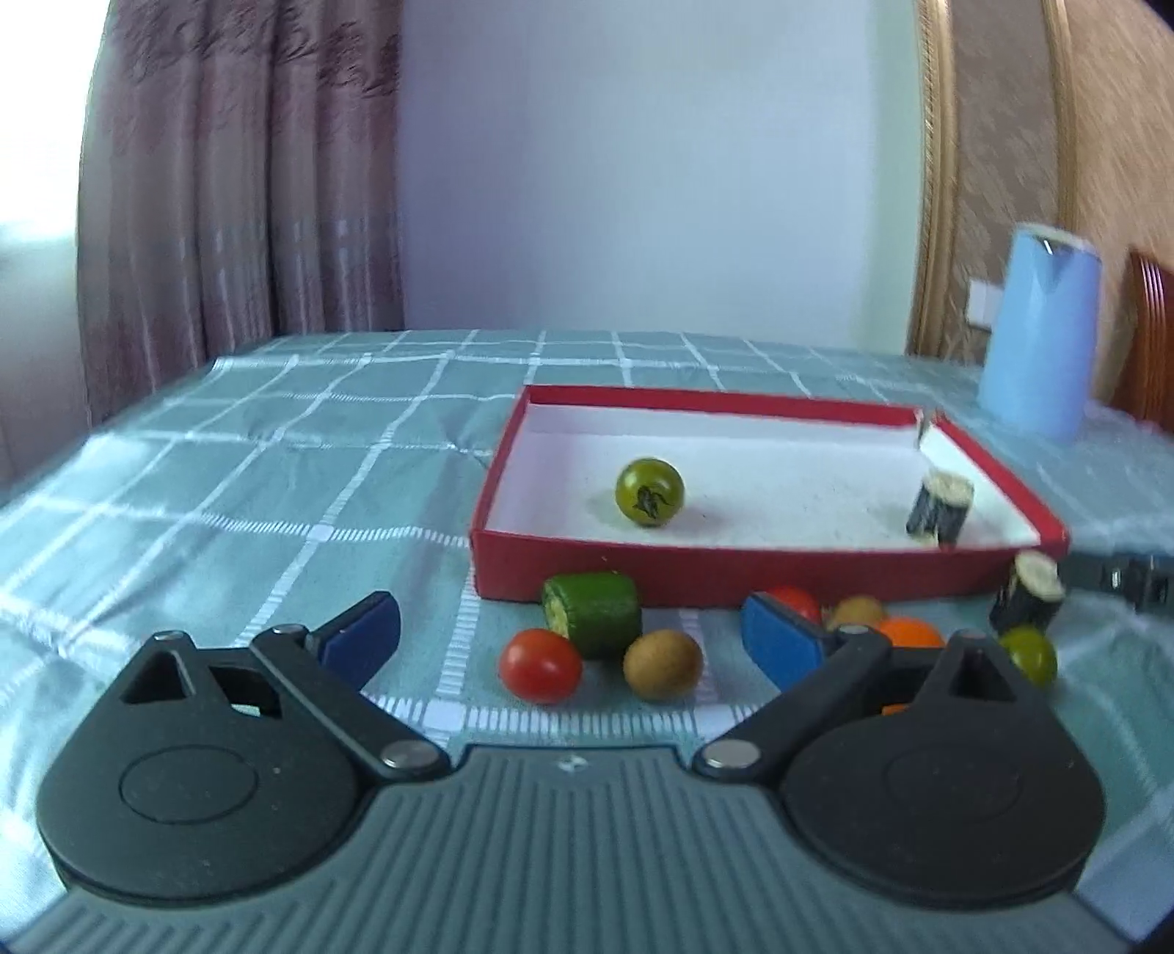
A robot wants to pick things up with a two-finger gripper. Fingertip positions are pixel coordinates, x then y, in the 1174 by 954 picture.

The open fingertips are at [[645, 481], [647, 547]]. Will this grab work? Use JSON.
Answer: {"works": true}

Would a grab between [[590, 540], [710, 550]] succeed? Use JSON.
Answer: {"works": false, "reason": "misses"}

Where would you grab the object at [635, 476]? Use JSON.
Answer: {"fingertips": [[575, 508], [721, 513]]}

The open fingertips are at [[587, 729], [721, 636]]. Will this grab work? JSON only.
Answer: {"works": true}

